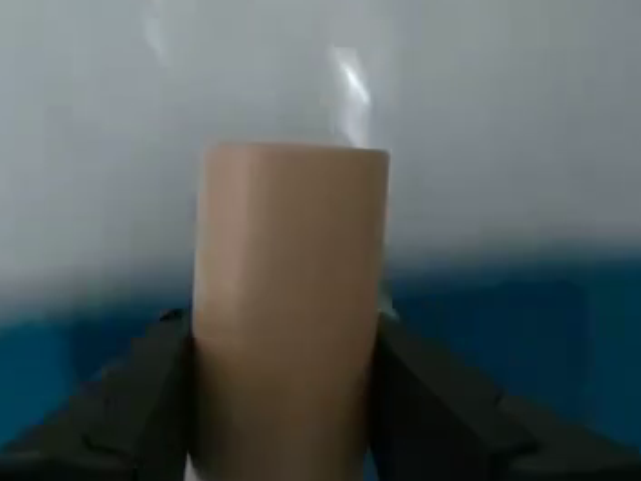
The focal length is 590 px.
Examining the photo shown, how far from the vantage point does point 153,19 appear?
0.802 feet

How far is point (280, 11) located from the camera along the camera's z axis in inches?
9.76

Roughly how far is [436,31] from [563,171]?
78mm

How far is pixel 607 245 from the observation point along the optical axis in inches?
10.42

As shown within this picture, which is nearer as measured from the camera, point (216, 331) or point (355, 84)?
point (216, 331)

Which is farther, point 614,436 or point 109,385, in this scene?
point 614,436

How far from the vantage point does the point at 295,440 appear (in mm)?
84

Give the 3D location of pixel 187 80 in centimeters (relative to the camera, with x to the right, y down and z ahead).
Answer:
(-5.8, -6.9, 24.8)

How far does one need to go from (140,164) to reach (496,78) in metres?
0.154

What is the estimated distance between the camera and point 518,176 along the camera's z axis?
0.260 m

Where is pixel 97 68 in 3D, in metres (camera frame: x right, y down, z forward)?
(-0.098, -0.076, 0.245)

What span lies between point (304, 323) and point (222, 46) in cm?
19.5

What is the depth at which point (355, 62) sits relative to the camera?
0.252 metres

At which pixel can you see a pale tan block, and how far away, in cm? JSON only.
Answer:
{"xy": [289, 338], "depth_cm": 8.2}

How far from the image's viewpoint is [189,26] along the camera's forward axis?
9.68 inches

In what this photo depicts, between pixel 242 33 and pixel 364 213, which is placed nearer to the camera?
pixel 364 213

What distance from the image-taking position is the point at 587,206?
263 mm

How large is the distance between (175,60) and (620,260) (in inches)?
8.05
